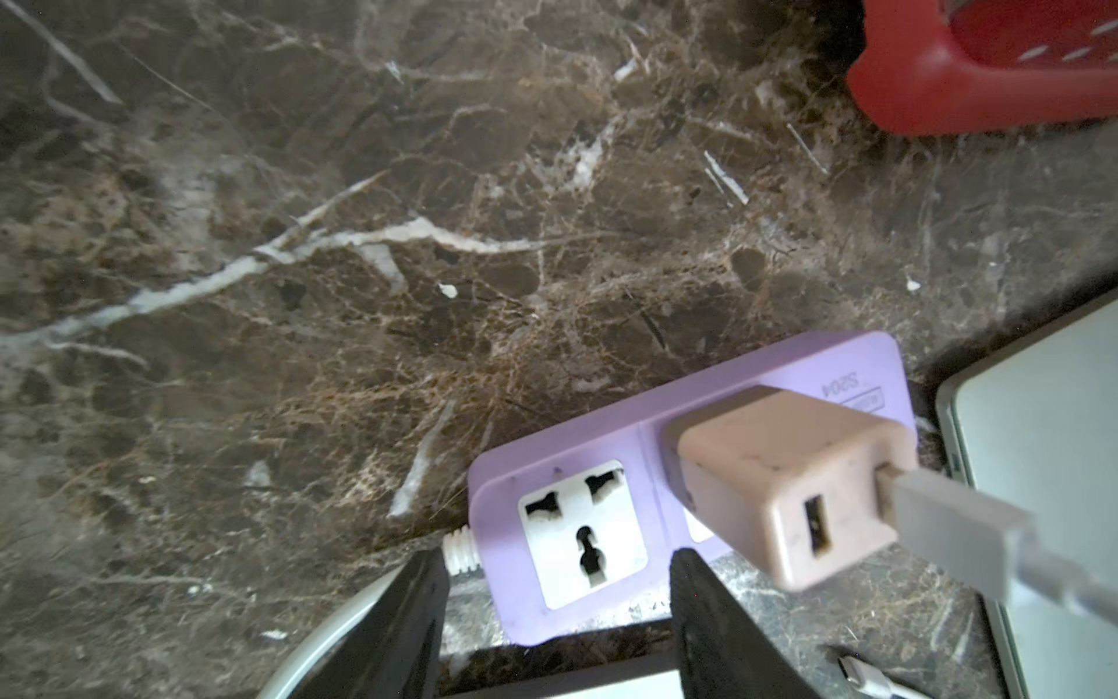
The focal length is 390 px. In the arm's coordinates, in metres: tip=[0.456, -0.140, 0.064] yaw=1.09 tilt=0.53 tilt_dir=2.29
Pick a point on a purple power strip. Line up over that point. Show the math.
Purple power strip: at (840, 367)
Where the gripper would land: (539, 532)
Offset right in the picture ≈ 0.106 m
Offset up in the picture ≈ 0.045 m
Picture right, in the arm's axes = (cos(yaw), sin(yaw)) = (cos(1.09), sin(1.09)) = (0.462, 0.887)
Picture up, in the arm's axes = (-sin(yaw), cos(yaw)) = (-0.887, 0.462)
Move = offset right × picture right + offset up × picture up = 0.106 × (0.462, 0.887) + 0.045 × (-0.887, 0.462) = (0.009, 0.115) m
Goal = tip + move = (0.456, -0.140) + (0.009, 0.115) = (0.465, -0.025) m
Distance to move = √(0.009² + 0.115²) = 0.115 m
Lined up before the move (within 0.02 m)? 0.115 ≥ 0.02, so no
